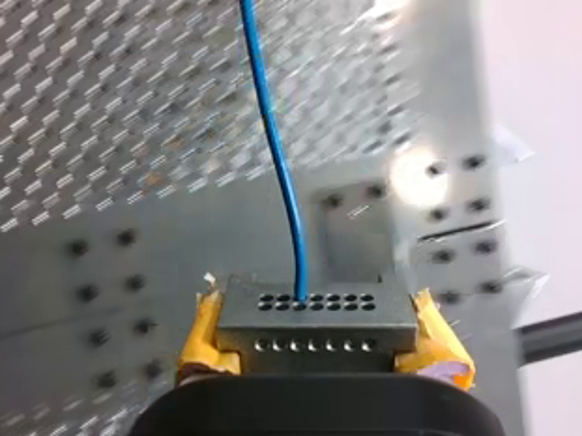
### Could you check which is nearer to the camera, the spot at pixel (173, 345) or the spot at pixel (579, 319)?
the spot at pixel (173, 345)

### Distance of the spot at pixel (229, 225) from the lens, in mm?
382 millimetres

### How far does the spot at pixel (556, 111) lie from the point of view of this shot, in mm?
421 millimetres

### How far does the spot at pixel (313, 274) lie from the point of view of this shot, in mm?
388 millimetres

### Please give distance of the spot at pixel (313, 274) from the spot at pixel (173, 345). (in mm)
107 millimetres

